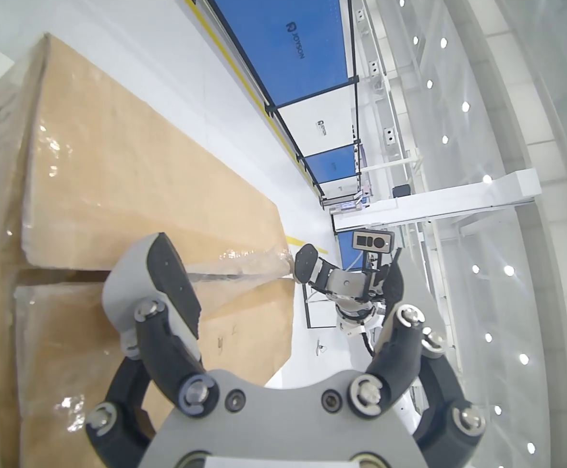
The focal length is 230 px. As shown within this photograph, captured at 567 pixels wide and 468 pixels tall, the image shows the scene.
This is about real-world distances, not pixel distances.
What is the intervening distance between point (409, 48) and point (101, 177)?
757.9 cm

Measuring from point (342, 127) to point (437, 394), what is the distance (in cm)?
365.4

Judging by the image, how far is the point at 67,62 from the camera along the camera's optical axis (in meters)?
0.108

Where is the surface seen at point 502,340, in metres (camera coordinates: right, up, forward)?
(4.744, -2.303, 4.571)

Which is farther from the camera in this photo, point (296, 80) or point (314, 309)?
point (314, 309)

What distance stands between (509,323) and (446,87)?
208.63 inches

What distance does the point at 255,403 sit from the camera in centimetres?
5.9

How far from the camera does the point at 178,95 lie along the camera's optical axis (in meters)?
1.322

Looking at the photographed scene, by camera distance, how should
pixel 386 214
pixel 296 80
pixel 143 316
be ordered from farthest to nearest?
pixel 386 214 > pixel 296 80 > pixel 143 316

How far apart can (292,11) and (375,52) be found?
14.778 ft

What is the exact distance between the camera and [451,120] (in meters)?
5.126

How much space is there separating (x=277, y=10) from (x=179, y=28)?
85.8 cm

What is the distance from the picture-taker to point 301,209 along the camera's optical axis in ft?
12.173

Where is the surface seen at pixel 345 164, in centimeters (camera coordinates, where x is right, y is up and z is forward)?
(114.3, 128.2, 426.4)

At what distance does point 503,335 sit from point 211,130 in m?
6.666

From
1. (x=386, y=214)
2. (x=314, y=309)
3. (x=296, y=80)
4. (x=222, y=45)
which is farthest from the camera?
(x=386, y=214)

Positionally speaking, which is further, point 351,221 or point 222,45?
point 351,221

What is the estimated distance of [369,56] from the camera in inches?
200.52

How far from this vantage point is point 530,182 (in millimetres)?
3657

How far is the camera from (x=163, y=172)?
0.540 feet

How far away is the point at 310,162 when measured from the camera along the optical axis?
4.084 meters

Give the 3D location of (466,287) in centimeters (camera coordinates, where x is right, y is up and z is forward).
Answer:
(470.8, -138.2, 570.4)

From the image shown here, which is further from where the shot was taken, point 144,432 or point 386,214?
point 386,214
